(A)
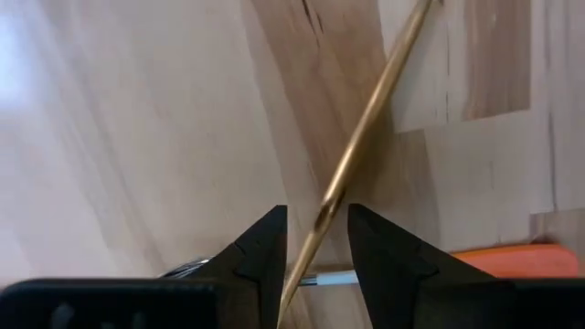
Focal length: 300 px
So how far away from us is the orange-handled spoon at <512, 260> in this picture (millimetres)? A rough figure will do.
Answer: 111
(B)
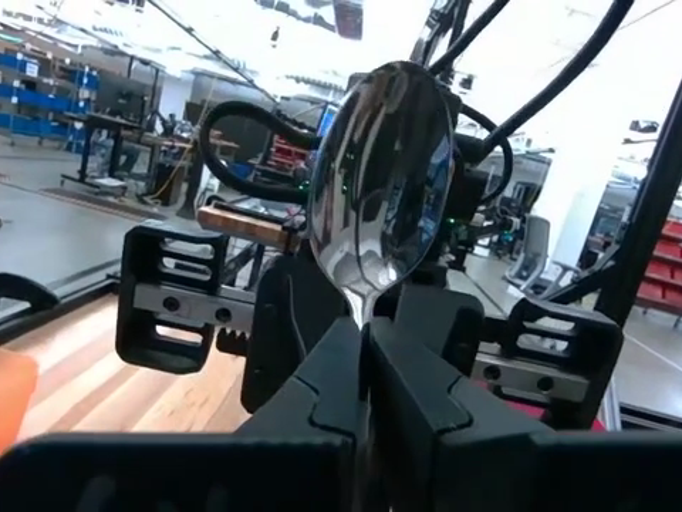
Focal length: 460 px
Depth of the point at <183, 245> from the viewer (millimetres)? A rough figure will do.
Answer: 182
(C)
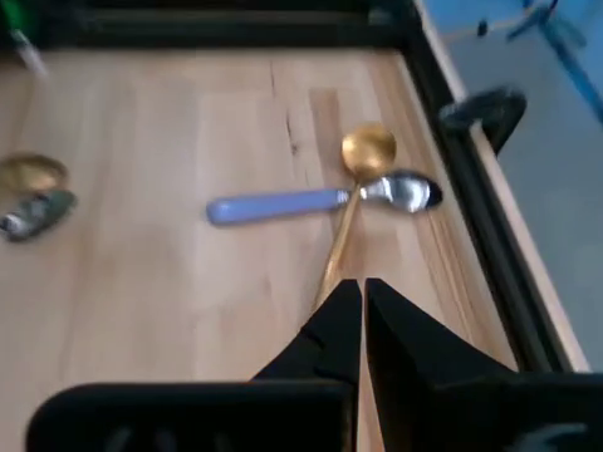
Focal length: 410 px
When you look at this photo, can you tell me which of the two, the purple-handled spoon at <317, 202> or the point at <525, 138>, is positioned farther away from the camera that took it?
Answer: point at <525, 138>
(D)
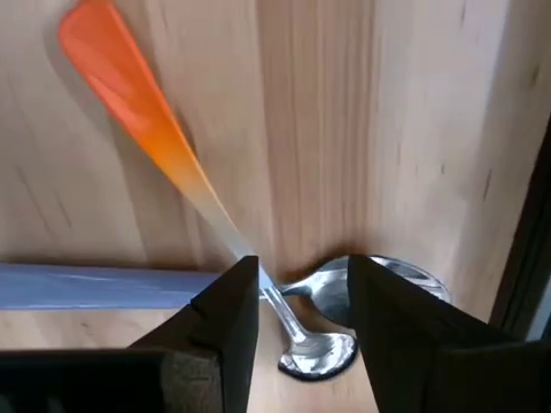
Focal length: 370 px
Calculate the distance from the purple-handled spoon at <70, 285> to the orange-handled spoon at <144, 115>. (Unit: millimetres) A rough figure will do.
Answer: 65
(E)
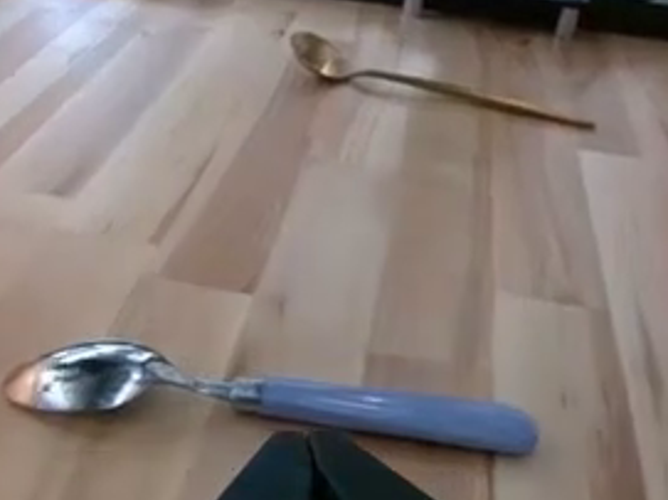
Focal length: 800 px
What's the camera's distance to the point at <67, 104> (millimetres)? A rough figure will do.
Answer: 419
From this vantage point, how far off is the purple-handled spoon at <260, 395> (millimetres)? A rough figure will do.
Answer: 245
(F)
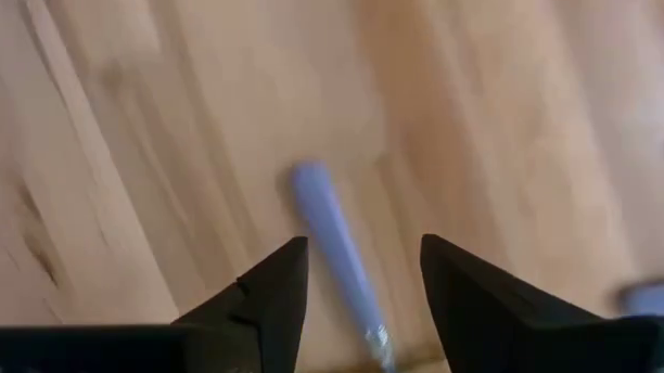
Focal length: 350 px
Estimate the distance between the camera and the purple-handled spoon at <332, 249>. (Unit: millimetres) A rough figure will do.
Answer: 170
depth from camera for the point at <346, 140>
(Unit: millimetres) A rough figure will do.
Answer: 169
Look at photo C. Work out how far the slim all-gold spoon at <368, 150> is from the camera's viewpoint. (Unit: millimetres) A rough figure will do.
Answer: 291
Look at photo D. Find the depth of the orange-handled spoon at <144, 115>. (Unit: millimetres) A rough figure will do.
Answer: 104
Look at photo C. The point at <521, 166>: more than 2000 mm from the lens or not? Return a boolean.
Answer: false
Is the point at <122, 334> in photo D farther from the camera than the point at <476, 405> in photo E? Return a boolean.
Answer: false
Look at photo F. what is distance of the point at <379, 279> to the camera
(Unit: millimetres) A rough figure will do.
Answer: 175
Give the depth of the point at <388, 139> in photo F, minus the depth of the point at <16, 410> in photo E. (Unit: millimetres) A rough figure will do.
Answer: -67
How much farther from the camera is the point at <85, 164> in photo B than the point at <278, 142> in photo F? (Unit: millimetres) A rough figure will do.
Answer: 5111
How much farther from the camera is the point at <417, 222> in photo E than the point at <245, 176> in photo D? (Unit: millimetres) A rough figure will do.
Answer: 232
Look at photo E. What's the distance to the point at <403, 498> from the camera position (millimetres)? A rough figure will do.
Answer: 81
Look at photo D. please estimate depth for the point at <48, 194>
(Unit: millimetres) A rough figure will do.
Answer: 115
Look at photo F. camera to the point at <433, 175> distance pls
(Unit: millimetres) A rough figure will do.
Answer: 171
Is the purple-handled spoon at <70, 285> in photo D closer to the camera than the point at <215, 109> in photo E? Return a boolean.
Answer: true
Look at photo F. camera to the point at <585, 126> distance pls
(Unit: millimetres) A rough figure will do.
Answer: 169
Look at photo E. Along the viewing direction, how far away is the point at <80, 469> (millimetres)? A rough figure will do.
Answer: 219
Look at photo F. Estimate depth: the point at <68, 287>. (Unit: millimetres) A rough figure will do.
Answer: 174
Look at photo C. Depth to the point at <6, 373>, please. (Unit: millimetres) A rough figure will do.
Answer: 218
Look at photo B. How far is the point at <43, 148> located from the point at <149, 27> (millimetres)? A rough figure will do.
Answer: 1896
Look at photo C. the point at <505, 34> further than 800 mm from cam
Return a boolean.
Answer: true
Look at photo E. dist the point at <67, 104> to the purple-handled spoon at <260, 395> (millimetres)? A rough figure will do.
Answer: 243
